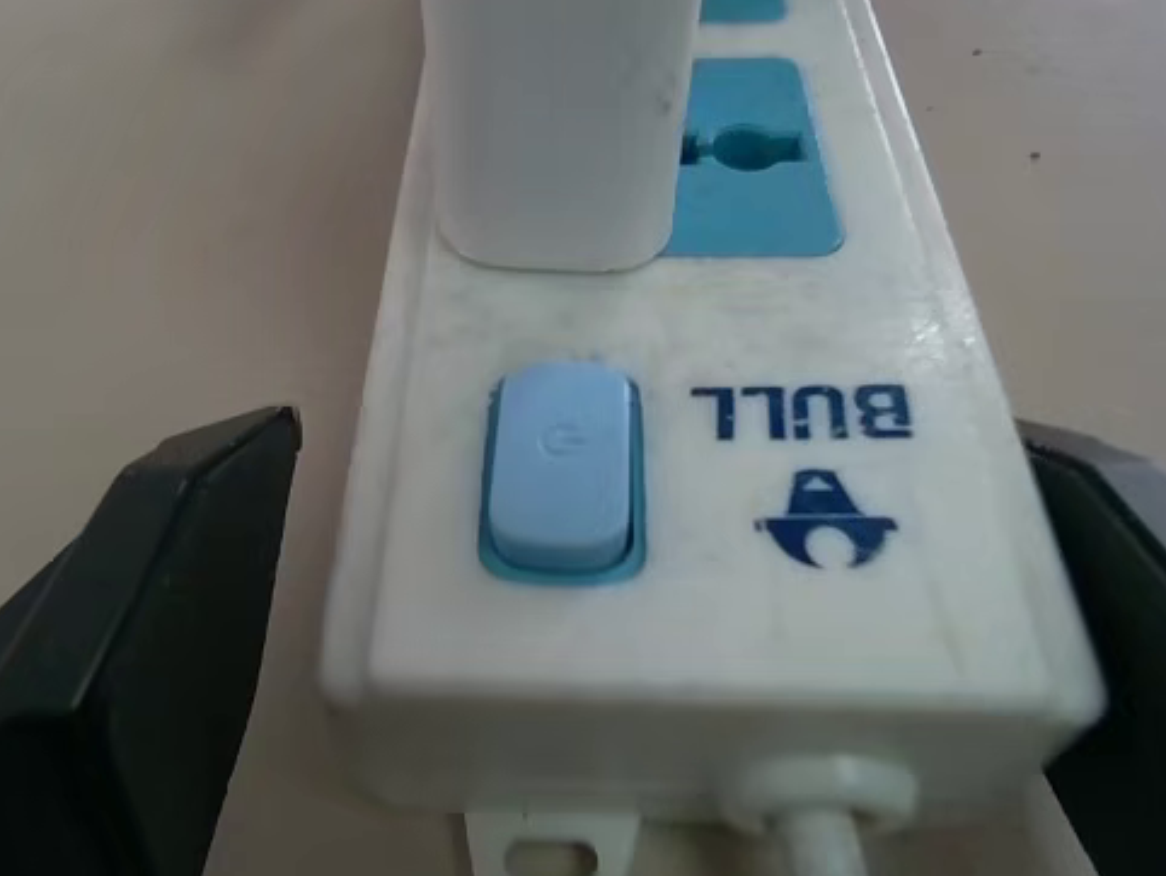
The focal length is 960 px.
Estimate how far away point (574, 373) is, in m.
0.08
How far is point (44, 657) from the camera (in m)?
0.06
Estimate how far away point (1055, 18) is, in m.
0.18
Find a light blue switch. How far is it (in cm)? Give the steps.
Pixel: (557, 499)
Edges: (489, 469), (632, 469)
Apparent span = 632 − 489 = 143 px
Actual span ≈ 1.1 cm
Depth = focal length × actual span ÷ apparent span = 960 × 1.1 ÷ 143 = 7.4 cm
